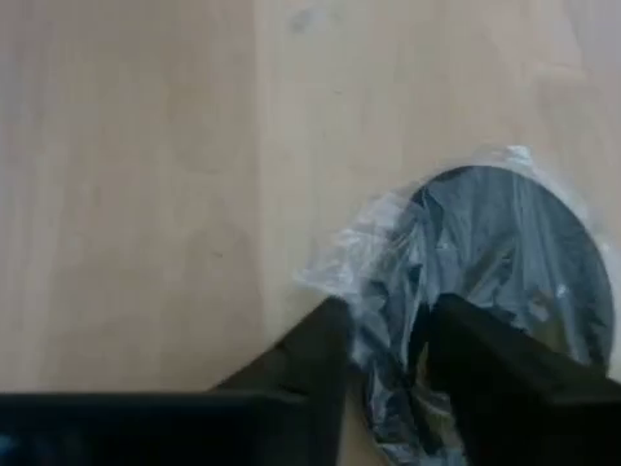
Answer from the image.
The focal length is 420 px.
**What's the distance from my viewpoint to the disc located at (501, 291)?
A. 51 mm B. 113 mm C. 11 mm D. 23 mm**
B. 113 mm

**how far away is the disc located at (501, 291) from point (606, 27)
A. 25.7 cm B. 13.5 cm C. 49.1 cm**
B. 13.5 cm

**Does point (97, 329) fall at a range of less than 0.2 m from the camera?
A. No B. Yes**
B. Yes

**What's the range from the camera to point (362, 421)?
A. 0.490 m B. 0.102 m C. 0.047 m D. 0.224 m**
B. 0.102 m

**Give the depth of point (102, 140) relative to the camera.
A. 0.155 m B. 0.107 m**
B. 0.107 m

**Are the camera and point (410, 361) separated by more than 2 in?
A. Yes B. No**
A. Yes

